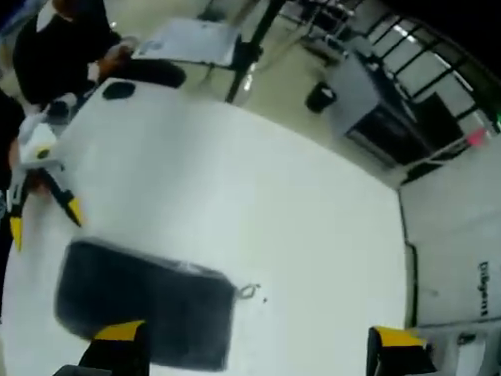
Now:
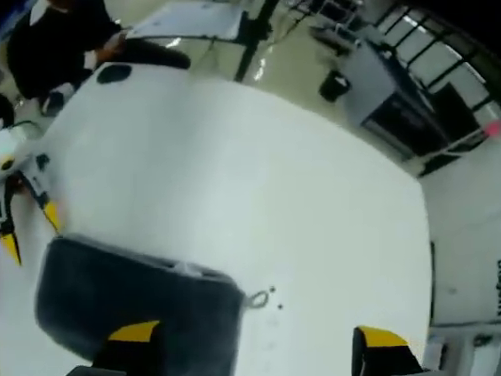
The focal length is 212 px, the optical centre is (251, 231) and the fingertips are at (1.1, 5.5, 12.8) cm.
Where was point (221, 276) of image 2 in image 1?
[217, 274]
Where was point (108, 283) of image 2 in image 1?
[119, 279]
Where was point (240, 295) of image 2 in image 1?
[233, 289]
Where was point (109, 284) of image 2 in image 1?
[120, 280]
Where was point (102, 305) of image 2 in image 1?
[113, 298]
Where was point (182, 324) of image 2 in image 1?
[184, 312]
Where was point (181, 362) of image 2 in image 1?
[183, 344]
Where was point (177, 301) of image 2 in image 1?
[178, 294]
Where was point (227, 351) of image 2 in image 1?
[221, 337]
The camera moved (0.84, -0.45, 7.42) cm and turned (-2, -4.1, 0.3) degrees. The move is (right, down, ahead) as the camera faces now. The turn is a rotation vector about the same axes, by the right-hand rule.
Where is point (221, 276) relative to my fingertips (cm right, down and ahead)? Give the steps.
Same point in image 1: (217, 274)
Lens distortion: too large to triangulate
Depth by eye: about 32.2 cm
Right of the camera: about -4.7 cm
Down from the camera: about 7.0 cm
From the fingertips = (right, down, depth) - fingertips = (-4.7, 7.0, 32.2) - (1.1, 5.5, 12.8) = (-5.8, 1.5, 19.4) cm
Would the fingertips close on that exact spot? no
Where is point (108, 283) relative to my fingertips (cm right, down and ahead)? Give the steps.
Same point in image 1: (119, 279)
Lens distortion: too large to triangulate
Depth by eye: about 25.1 cm
Right of the camera: about -20.9 cm
Down from the camera: about 7.6 cm
From the fingertips = (right, down, depth) - fingertips = (-20.9, 7.6, 25.1) - (1.1, 5.5, 12.8) = (-22.0, 2.1, 12.3) cm
Would the fingertips close on that exact spot? no
